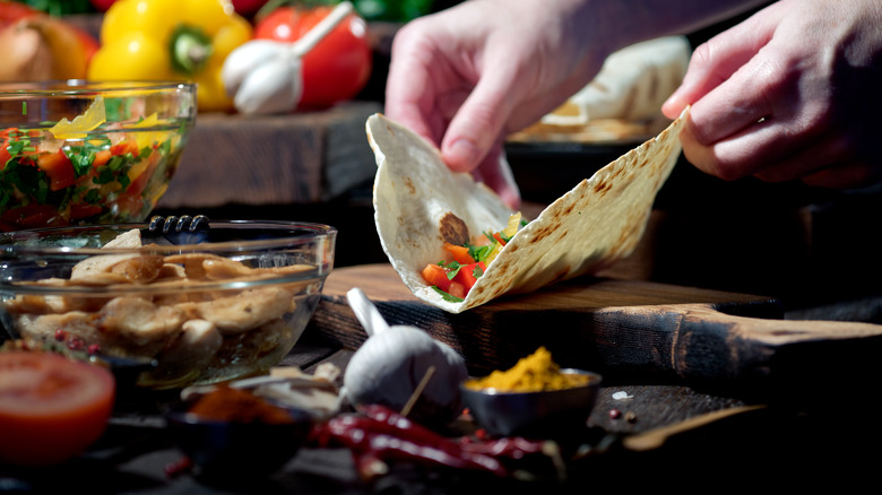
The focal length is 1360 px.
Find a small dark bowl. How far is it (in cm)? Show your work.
Position in the image: (236, 444)
Edges: (173, 440), (301, 445)
Size in pixels = sqrt((301 - 173)^2 + (445 - 440)^2) = 128 px
Real size ≈ 5.2 cm
Distance from the camera = focal length * real size / size in pixels = 1360 * 5.2 / 128 = 55.2 cm
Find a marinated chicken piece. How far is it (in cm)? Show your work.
Position in the image: (244, 270)
Edges: (202, 267), (311, 268)
Size in pixels = sqrt((311 - 202)^2 + (268 - 267)^2) = 109 px
Real size ≈ 5.3 cm
Distance from the camera = focal length * real size / size in pixels = 1360 * 5.3 / 109 = 66.1 cm
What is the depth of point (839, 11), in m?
0.86
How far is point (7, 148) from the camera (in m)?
0.75
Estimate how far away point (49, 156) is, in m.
0.76
